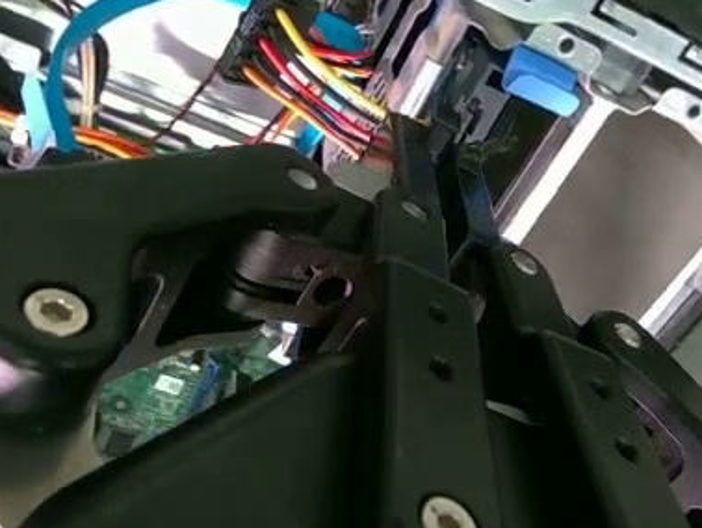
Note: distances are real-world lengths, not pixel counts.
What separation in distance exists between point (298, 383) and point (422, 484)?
0.02 metres

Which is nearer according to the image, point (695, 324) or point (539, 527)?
point (539, 527)

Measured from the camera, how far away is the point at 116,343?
7.2cm

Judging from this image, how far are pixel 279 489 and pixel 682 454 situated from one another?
0.211ft

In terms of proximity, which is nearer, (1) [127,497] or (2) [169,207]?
(1) [127,497]

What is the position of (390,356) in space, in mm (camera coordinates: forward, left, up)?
(82, -4, -10)

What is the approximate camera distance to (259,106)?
32.8 cm

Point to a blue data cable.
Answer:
(130, 4)

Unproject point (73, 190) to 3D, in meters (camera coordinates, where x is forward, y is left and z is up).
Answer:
(0.086, 0.032, 0.009)

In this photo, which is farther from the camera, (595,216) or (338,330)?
(595,216)

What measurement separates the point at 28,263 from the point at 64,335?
10 mm

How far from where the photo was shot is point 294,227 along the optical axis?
0.11 meters

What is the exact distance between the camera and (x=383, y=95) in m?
0.20

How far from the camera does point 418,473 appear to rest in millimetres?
68

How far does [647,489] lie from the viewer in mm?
79

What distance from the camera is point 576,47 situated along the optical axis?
0.15 m

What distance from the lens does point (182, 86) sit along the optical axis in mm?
322
